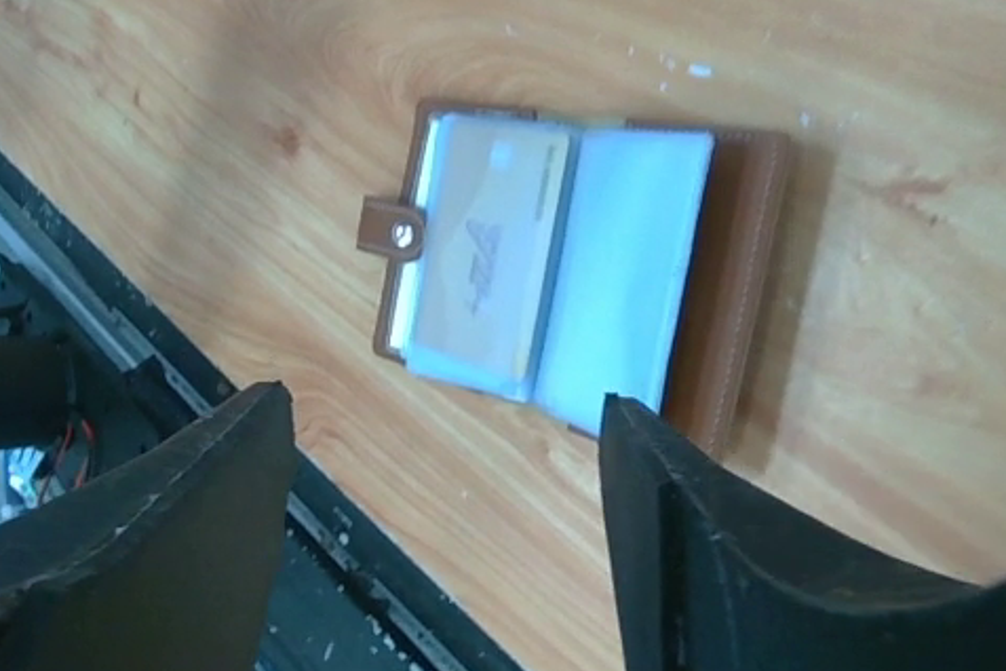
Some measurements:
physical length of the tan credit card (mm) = 96
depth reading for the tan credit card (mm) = 322
